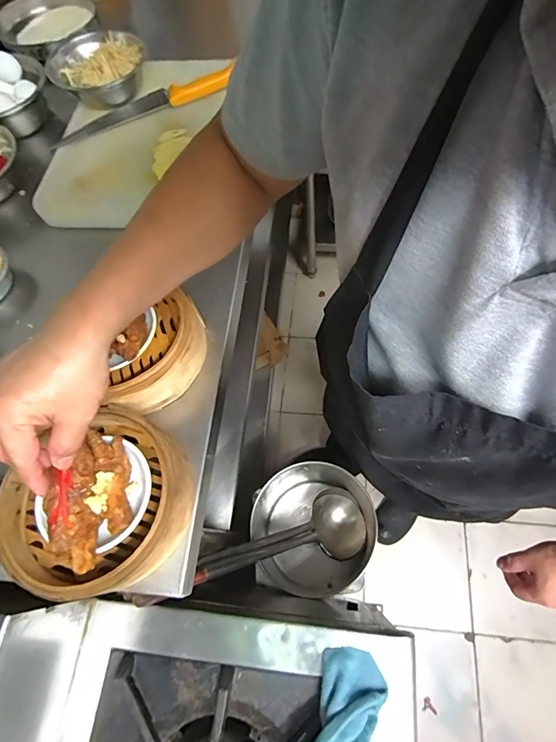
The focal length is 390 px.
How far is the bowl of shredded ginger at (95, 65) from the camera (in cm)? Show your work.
Edges: (45, 70), (142, 70)
Real size ~ 17.1 cm
Size in pixels = 142 - 45 = 97 px
Distance = focal length * real size / size in pixels = 390 * 17.1 / 97 = 68.8 cm
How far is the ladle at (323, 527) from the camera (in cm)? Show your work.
Edges: (198, 560), (366, 532)
Real size ~ 31.6 cm
Size in pixels = sqrt((366 - 198)**2 + (560 - 532)**2) = 170 px
Distance = focal length * real size / size in pixels = 390 * 31.6 / 170 = 72.5 cm
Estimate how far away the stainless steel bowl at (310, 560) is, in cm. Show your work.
Edges: (313, 461), (313, 598)
Real size ~ 29.4 cm
Size in pixels = 598 - 461 = 137 px
Distance = focal length * real size / size in pixels = 390 * 29.4 / 137 = 83.7 cm
